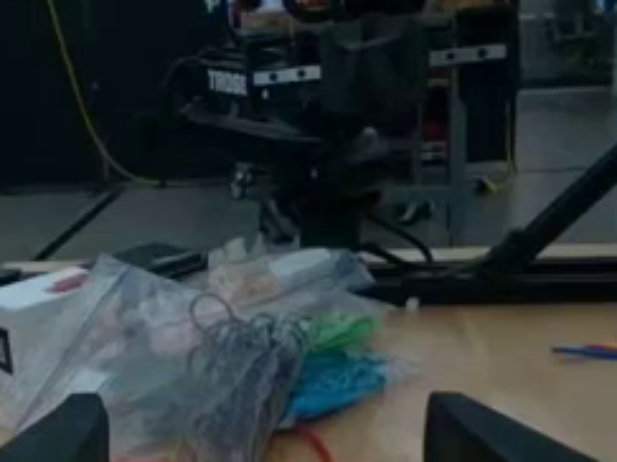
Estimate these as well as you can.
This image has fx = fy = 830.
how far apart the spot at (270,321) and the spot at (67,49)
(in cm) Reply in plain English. The estimated distance from the spot at (67,49) to the spot at (270,321) is 413.8 cm.
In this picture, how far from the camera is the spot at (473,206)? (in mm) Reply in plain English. Measured from the camera, the spot at (473,206) is 3717 mm away.
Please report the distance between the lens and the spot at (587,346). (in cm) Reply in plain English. Along the camera's viewing axis, the spot at (587,346) is 64.2 cm out.
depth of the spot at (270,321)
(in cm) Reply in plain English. The spot at (270,321) has a depth from the camera of 54.5 cm.
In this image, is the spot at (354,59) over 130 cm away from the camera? no
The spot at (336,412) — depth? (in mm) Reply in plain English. The spot at (336,412) has a depth from the camera of 549 mm.
